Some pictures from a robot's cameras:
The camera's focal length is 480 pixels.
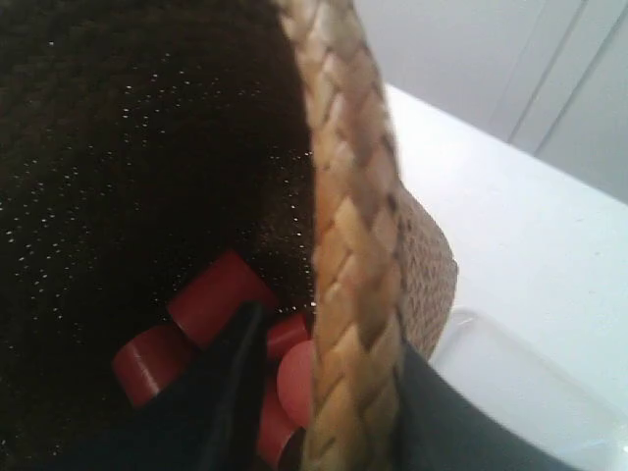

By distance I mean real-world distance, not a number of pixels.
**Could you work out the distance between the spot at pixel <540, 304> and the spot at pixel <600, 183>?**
My estimate is 170 mm.

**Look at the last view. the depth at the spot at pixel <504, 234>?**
491 mm or so.

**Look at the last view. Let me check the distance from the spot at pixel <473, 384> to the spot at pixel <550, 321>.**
The distance is about 97 mm.

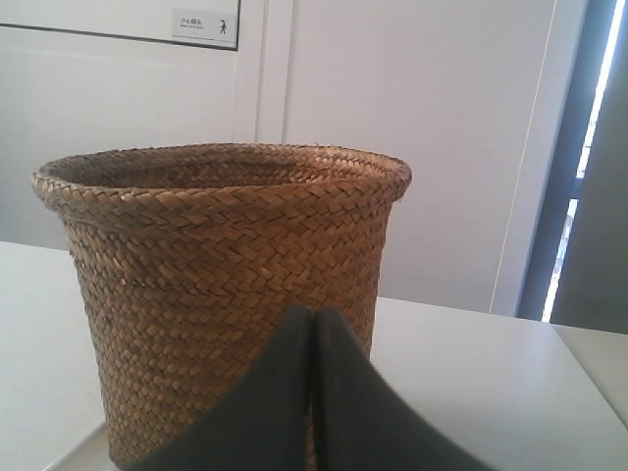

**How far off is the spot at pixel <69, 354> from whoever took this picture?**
522 mm or so.

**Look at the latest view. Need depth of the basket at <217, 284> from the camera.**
Roughly 260 mm from the viewpoint.

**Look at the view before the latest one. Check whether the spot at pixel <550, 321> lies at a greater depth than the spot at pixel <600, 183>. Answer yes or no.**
no

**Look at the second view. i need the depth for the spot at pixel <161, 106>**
It's about 1042 mm away.

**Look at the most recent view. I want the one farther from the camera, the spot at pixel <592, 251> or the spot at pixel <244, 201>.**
I'd go with the spot at pixel <592, 251>.

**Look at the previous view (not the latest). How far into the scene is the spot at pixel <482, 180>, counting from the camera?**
Depth: 528 mm.

